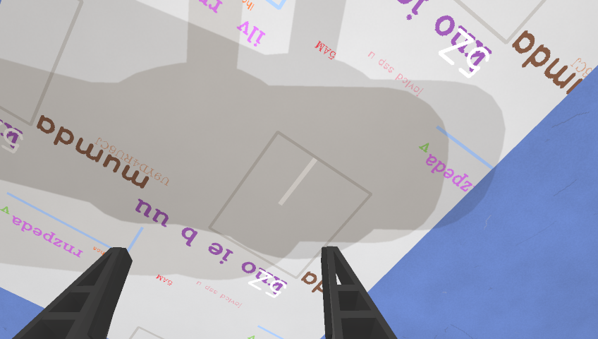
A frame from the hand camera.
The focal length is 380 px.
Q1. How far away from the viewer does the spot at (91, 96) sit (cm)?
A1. 16.7

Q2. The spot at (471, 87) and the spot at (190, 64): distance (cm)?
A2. 11.8

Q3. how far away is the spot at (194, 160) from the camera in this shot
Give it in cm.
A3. 17.8

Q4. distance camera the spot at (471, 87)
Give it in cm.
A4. 16.0

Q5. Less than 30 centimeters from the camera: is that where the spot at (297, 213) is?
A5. Yes

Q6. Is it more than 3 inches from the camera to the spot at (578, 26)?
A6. Yes

